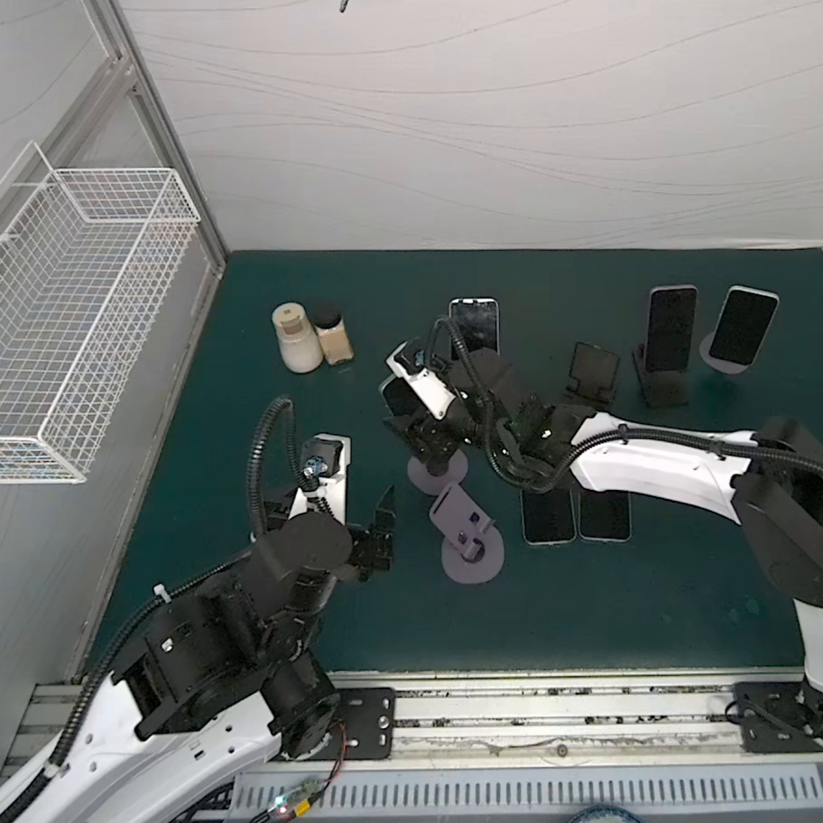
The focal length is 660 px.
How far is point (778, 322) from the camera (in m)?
0.97
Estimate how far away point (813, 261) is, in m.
1.26
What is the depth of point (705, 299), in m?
0.97
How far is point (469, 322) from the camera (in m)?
0.96
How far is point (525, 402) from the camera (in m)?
0.69
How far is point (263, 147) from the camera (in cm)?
108.8
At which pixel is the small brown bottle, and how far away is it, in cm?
(331, 328), 101.5 cm
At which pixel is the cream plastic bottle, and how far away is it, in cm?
(301, 353), 105.3 cm
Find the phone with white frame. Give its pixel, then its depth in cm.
(744, 324), 96.4 cm
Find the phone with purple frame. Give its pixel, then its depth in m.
(665, 302), 0.974 m
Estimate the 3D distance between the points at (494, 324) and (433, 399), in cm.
23.5
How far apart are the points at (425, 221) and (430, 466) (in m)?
0.47
